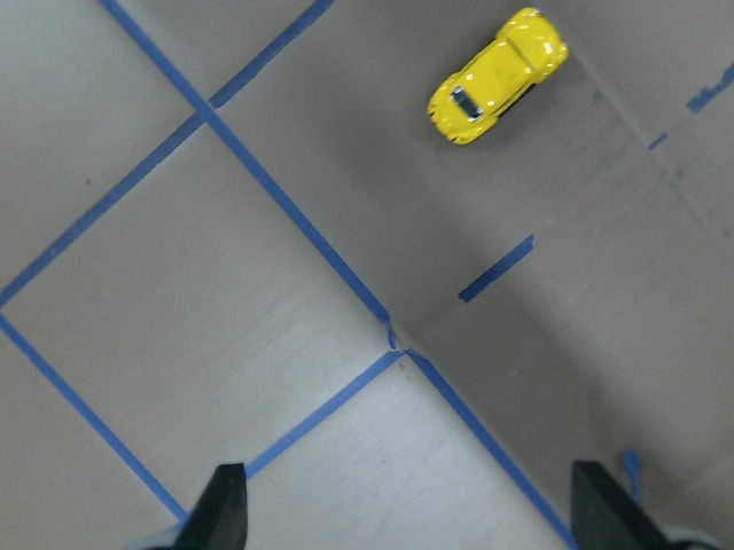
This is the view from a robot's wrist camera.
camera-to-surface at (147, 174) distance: 41.5 centimetres
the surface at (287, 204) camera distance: 41.6 centimetres
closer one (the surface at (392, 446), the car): the car
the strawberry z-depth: not in the image
